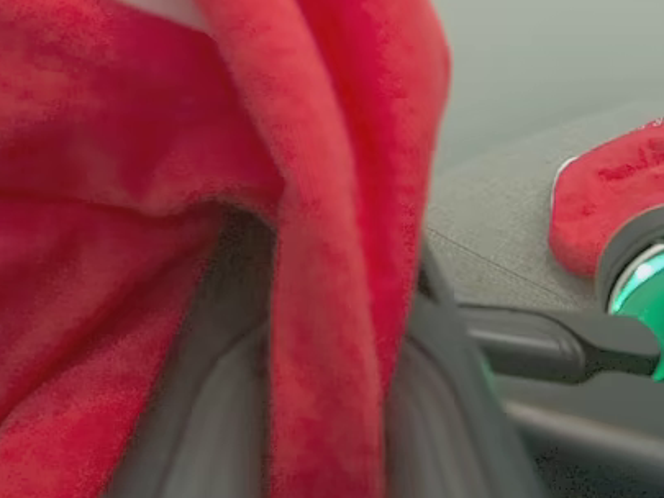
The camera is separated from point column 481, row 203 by 632 mm.
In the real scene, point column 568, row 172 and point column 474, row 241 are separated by 84 mm, point to point.
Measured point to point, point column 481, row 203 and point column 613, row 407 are 523 mm apart.
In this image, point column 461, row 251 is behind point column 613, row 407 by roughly 484 mm.
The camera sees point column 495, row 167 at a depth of 682 mm.
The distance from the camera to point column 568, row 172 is 579 mm.
